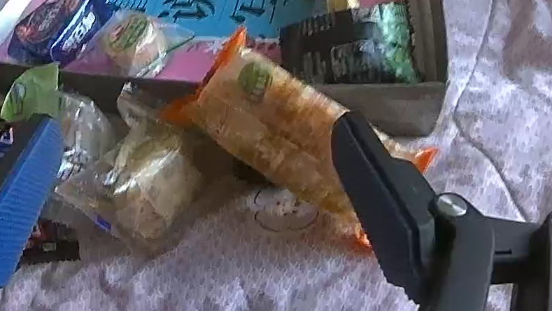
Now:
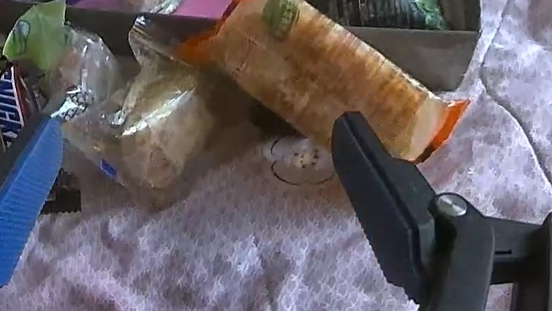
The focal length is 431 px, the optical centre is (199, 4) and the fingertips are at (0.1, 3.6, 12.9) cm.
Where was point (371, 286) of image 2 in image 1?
out of view
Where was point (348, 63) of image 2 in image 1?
[318, 122]
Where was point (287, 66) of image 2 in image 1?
[262, 127]
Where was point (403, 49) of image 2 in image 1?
[374, 103]
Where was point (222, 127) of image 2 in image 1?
[207, 181]
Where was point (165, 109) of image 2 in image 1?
[153, 168]
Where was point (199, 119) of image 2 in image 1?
[185, 176]
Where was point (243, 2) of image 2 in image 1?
[221, 68]
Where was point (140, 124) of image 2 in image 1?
[131, 182]
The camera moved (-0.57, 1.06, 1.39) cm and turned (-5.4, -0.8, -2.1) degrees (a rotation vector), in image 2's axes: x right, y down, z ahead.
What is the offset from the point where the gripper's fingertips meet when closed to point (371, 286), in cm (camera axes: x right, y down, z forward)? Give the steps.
In image 1: out of view, so can't triangulate
Depth by eye ≈ 11.6 cm
Right of the camera ≈ 5.9 cm
Down from the camera ≈ 9.7 cm
From the fingertips = (right, down, depth) − fingertips = (5.9, 9.7, 11.6) − (0.1, 3.6, 12.9) = (5.8, 6.1, -1.3) cm
Between the fingers? no
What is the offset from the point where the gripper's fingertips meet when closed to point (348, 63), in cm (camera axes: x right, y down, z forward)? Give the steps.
In image 1: (318, 122)
Lens distortion: small
Corrected for the turn = (318, 122) rotated by (5.4, 0.8, 2.1) degrees = (318, 84)
Parallax in x = 318 − 348 = -30 px
Pixels from centre = 318 − 199 = 119 px
Depth = (focal length × move right − pixels from centre × move ahead) ÷ parallax = (431 × (-0.57) − 119 × 1.39) ÷ (-30) = (-245.67 − 165.41) ÷ (-30) = -411.08 ÷ (-30) = 13.7 cm
Right of the camera ≈ 5.0 cm
Down from the camera ≈ 2.0 cm
From the fingertips = (right, down, depth) − fingertips = (5.0, 2.0, 13.7) − (0.1, 3.6, 12.9) = (4.9, -1.6, 0.8) cm
Between the fingers? maybe
